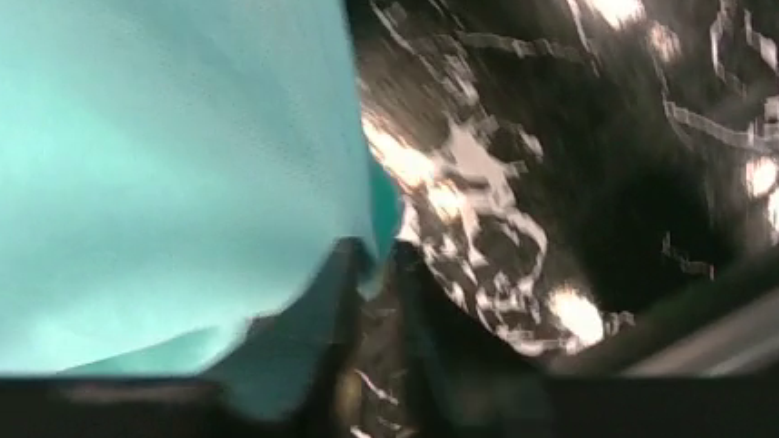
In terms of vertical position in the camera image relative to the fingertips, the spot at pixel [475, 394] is further down.
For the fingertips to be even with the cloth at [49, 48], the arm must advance 0.060m.
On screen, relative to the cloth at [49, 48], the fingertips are lower.
